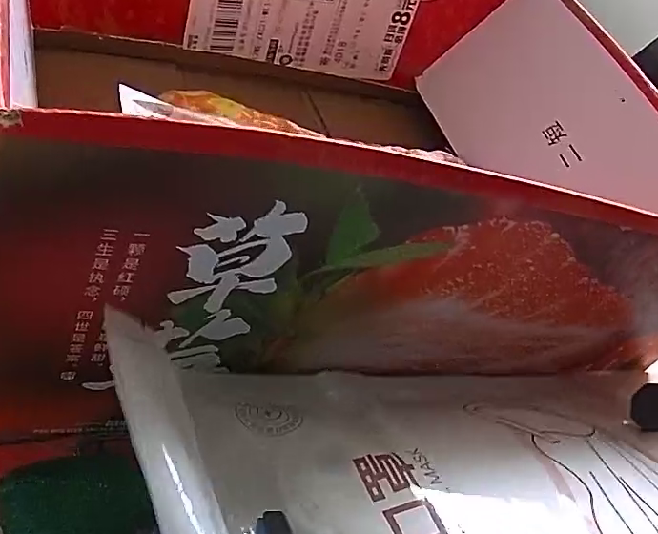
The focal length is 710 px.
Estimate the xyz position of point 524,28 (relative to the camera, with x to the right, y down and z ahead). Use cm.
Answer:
(11.8, -14.1, 39.5)

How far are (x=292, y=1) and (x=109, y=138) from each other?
0.266 meters

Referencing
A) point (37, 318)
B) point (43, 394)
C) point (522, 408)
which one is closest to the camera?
point (37, 318)

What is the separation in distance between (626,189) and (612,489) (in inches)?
6.46

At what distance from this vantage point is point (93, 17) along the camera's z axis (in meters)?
0.335

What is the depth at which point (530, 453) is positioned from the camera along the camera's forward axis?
0.733 feet

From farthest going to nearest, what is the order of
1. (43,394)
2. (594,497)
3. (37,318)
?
(594,497) > (43,394) > (37,318)

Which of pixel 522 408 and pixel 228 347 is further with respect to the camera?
pixel 522 408

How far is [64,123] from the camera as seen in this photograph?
12.4 cm

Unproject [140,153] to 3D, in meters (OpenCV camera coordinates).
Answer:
(-0.036, -0.023, 0.136)

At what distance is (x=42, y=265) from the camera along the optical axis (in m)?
0.151

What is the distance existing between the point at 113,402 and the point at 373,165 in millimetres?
109

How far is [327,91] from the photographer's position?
412 mm

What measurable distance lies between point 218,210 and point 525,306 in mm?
122

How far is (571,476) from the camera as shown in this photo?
22.0 cm

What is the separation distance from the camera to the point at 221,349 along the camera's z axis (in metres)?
0.200

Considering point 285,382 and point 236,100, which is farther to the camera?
point 236,100

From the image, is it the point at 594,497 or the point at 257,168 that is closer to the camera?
the point at 257,168

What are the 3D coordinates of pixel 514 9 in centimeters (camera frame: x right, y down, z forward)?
(11.6, -15.7, 40.4)

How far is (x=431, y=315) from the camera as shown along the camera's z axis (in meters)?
0.218

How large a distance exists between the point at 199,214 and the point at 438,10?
29.9cm

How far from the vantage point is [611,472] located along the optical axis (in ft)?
0.756

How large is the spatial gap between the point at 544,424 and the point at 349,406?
0.263 feet
